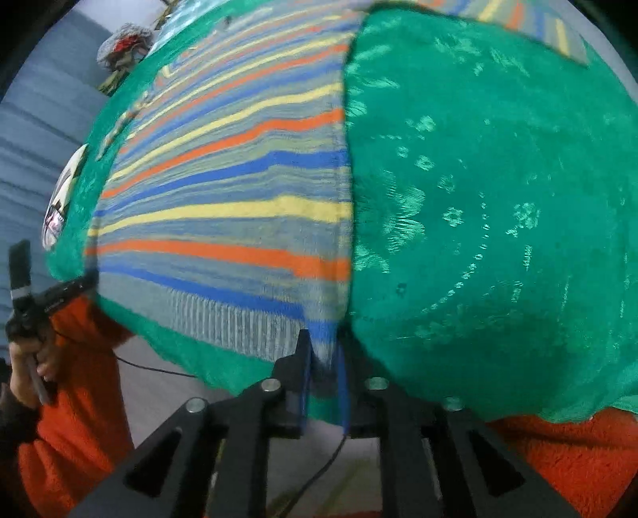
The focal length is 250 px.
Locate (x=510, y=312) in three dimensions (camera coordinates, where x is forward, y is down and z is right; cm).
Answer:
(7.5, 1.7, 7.6)

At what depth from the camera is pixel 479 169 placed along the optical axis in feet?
0.285

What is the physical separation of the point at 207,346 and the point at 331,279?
8.1 centimetres

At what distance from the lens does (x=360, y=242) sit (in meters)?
0.102

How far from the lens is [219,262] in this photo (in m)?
0.124

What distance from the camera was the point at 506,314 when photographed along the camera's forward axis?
7.6cm

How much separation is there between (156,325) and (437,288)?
0.564 ft

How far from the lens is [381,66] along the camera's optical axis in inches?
4.49

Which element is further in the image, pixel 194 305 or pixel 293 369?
pixel 194 305

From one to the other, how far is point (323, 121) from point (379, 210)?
6.2 centimetres

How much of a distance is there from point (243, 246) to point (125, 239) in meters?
0.157

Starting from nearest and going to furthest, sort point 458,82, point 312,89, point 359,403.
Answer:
point 359,403, point 458,82, point 312,89

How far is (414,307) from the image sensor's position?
3.56 inches

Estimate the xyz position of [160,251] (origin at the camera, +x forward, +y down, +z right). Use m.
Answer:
(0.148, -0.013, -0.116)

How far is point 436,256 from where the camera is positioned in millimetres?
90

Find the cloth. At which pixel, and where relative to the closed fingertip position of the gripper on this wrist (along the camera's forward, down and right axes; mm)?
(499, 199), offset (-47, -67, 76)

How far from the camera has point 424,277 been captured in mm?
91

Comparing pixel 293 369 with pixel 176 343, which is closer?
pixel 293 369
